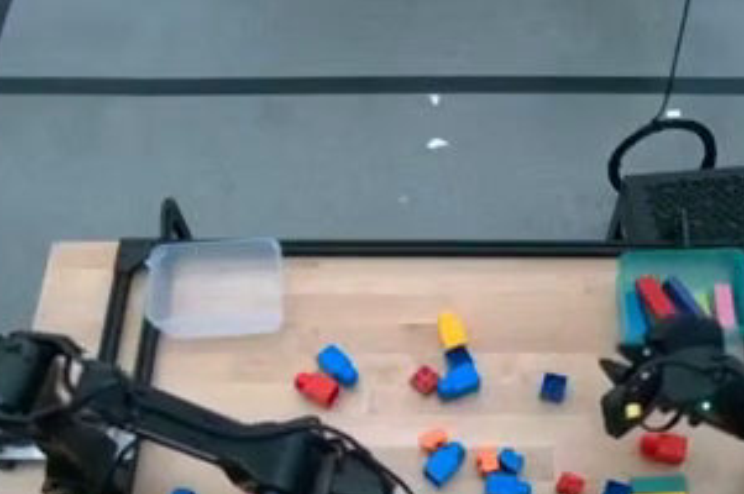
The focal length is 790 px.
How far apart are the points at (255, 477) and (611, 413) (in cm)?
37.8
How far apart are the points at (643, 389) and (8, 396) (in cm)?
62.9
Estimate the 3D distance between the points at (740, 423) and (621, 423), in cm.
12.1
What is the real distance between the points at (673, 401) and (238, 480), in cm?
46.5
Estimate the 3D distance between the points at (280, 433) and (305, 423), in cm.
18.5
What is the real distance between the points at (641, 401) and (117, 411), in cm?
53.0
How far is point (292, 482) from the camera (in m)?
0.75
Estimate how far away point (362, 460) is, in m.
0.91
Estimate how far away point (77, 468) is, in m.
0.88
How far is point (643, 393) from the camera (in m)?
0.88
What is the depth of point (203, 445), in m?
0.71
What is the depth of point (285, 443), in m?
0.75
